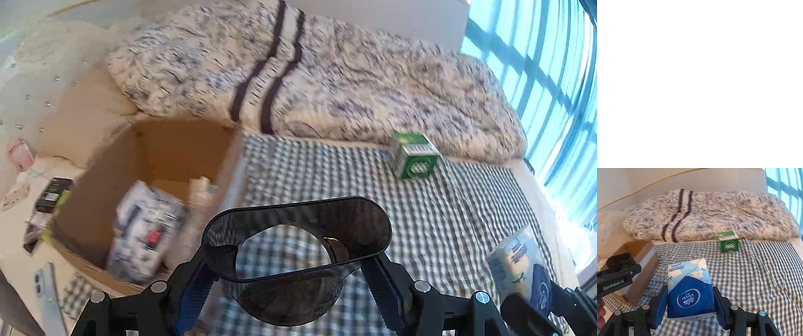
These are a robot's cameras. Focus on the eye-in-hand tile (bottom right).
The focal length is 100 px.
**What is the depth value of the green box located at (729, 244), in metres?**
around 0.444 metres

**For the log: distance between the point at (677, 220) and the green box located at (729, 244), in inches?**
around 19.3 inches

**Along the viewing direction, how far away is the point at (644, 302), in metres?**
around 0.309 metres

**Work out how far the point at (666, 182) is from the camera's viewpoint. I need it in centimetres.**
around 107.9 centimetres

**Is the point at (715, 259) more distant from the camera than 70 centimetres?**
no

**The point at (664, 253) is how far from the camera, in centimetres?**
around 56.1 centimetres

